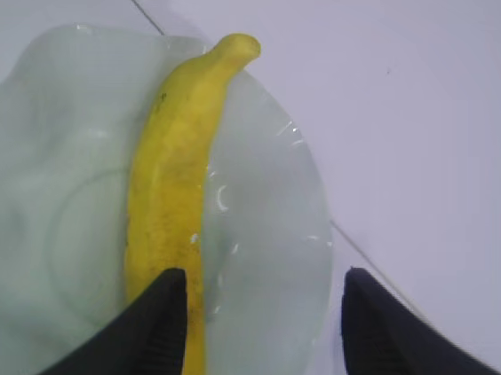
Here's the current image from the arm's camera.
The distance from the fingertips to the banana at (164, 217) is 11.8 centimeters.
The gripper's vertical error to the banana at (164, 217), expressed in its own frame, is 2.4 centimeters down.
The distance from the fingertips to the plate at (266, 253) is 15.4 centimeters.
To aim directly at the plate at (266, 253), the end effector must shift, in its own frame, down.
